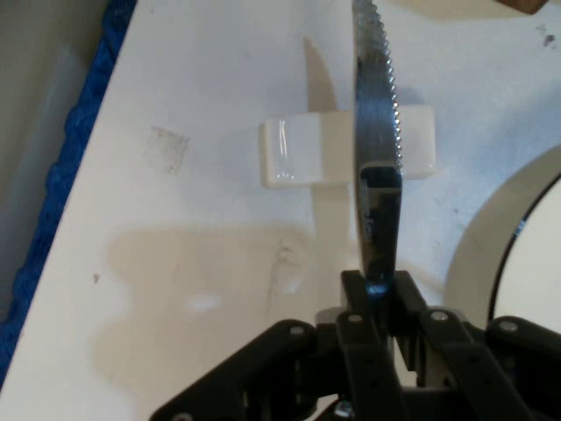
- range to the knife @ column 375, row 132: 161 mm
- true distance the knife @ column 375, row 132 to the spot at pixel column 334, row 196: 87 mm
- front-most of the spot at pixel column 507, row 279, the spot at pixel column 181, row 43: the spot at pixel column 507, row 279
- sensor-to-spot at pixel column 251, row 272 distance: 249 mm
